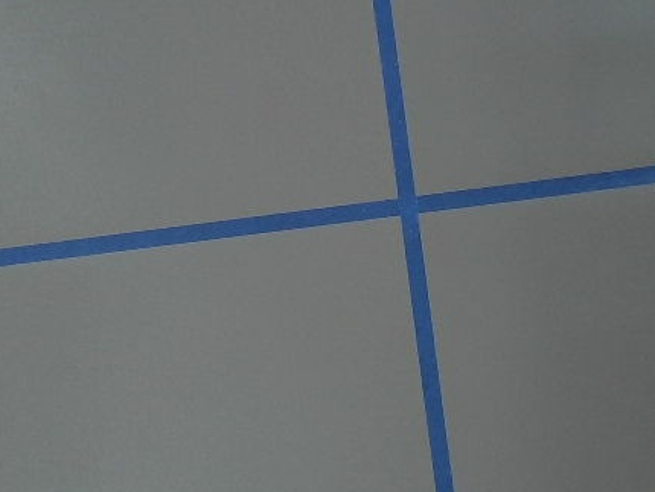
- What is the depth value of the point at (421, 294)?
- 15.7 inches
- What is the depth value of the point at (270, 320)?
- 15.8 inches
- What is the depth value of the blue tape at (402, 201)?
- 15.8 inches
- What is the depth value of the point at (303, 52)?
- 16.0 inches
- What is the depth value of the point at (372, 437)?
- 15.6 inches
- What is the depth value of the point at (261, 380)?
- 15.7 inches
